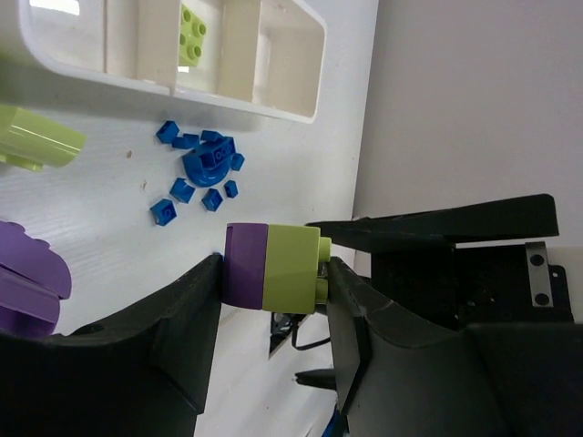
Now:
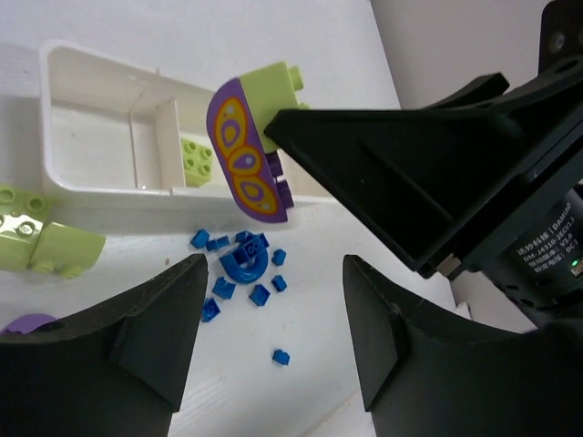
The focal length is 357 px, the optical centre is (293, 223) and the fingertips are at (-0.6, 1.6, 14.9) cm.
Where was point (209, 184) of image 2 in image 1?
[193, 69]
